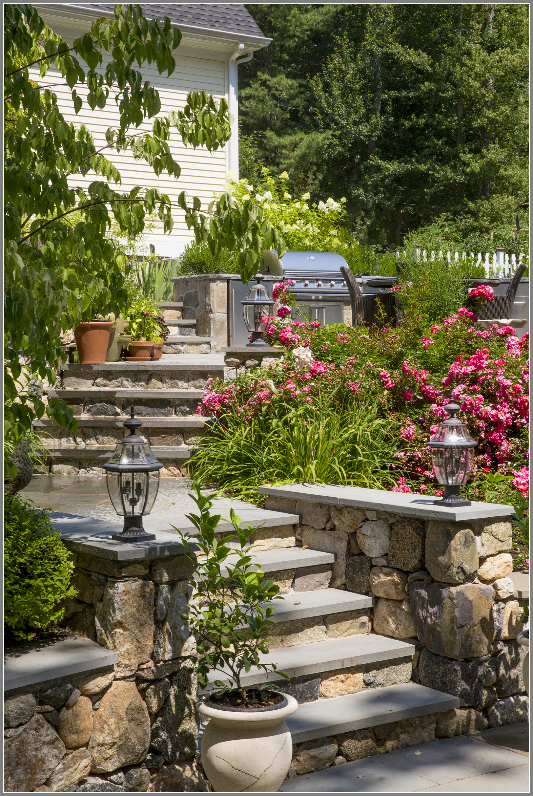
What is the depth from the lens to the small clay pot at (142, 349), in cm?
660.9
